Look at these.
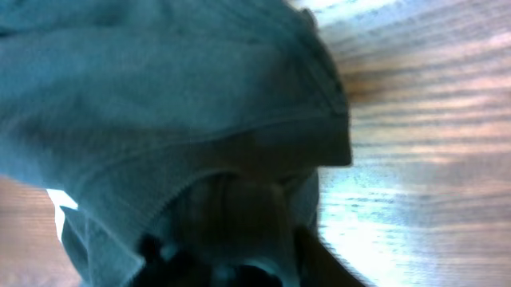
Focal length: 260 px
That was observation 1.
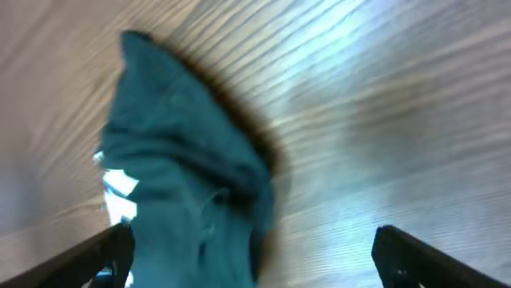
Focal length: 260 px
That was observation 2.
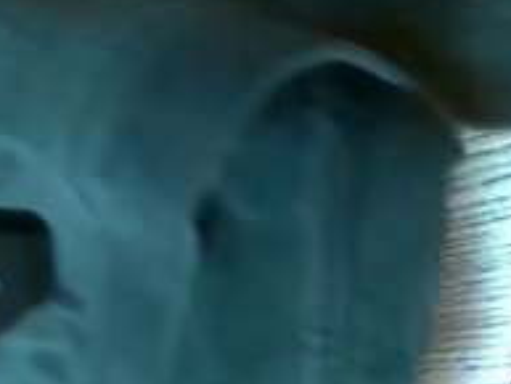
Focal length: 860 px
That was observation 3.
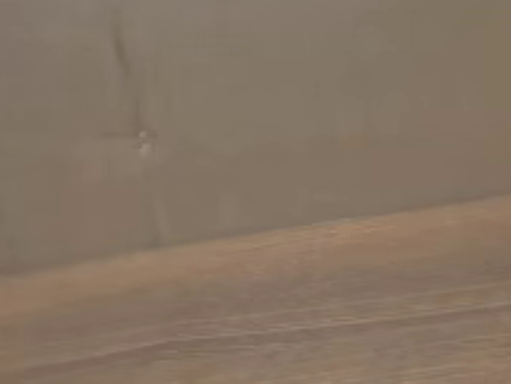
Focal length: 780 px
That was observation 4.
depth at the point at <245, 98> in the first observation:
4.4 in
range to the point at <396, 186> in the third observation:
7.5 in
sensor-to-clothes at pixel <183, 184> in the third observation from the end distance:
8.9 in
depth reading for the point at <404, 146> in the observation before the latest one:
7.4 in
